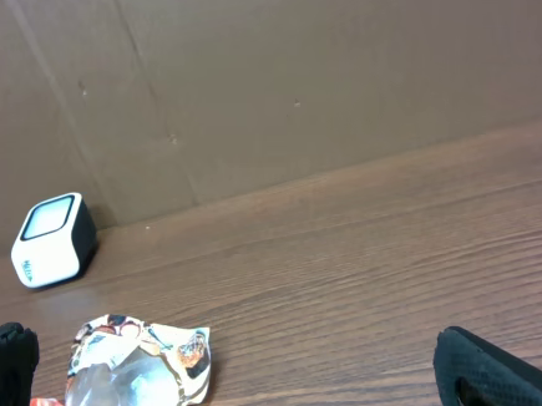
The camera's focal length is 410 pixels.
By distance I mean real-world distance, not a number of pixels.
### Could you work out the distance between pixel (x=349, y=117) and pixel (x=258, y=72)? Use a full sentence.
Between pixel (x=349, y=117) and pixel (x=258, y=72), the distance is 14.8cm.

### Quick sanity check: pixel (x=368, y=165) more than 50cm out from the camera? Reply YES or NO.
YES

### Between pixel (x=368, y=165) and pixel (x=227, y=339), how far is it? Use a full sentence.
From pixel (x=227, y=339) to pixel (x=368, y=165) it is 35.7cm.

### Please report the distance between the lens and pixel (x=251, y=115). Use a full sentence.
The range from the camera to pixel (x=251, y=115) is 59.7cm.

